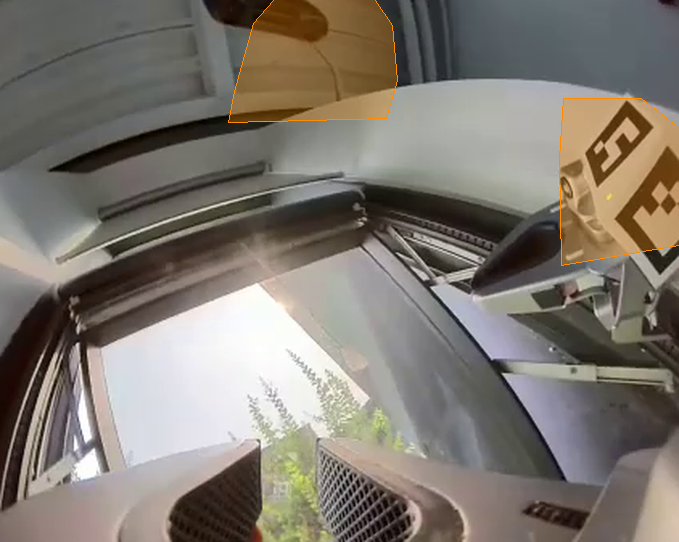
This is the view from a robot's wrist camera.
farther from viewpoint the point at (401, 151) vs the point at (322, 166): The point at (322, 166).
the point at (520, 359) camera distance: 15.7 inches.
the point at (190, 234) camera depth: 16.3 inches.
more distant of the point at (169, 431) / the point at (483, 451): The point at (483, 451).
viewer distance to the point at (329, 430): 13.3 inches.
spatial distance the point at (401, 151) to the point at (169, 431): 27.7 inches.
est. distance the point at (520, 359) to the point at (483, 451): 7.5 inches.
